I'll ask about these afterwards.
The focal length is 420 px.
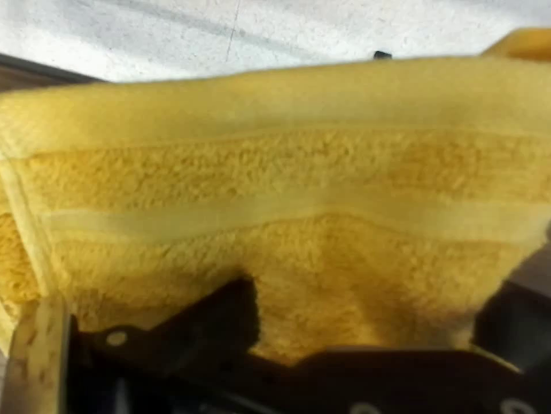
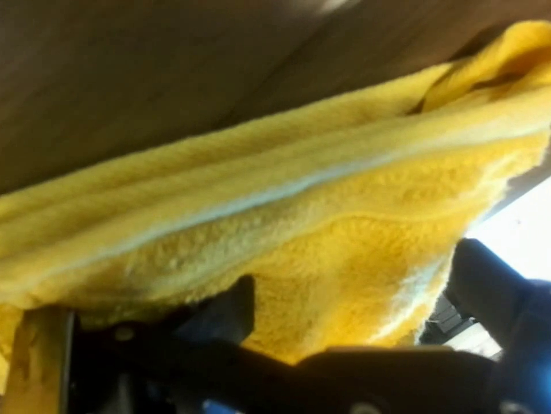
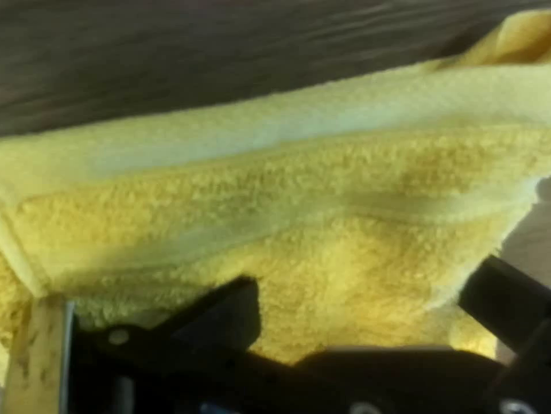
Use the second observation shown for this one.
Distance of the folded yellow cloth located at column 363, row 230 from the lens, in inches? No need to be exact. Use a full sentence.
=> The camera's distance to the folded yellow cloth located at column 363, row 230 comes out to 5 inches.
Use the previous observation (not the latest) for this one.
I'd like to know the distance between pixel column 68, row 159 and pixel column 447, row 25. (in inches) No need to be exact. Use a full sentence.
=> Pixel column 447, row 25 lies at a distance from pixel column 68, row 159 of about 4 inches.
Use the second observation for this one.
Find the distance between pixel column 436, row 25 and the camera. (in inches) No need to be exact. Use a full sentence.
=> Pixel column 436, row 25 has a depth from the camera of 4 inches.
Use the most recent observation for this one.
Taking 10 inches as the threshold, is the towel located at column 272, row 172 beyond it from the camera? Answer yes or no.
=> no
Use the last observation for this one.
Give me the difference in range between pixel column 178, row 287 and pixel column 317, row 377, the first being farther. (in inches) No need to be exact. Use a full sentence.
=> Behind pixel column 317, row 377, at a greater camera distance, sits pixel column 178, row 287, by 2 inches.
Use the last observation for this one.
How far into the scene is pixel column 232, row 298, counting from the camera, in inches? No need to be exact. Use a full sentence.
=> In camera coordinates, pixel column 232, row 298 has a depth of 5 inches.
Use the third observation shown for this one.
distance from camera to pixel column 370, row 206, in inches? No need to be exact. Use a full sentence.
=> The distance between the lens and pixel column 370, row 206 is 5 inches.
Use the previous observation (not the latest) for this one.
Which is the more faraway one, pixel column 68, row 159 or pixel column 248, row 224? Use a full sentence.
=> Ranking pixel column 68, row 159 and pixel column 248, row 224 by depth, the farther comes out as pixel column 248, row 224.
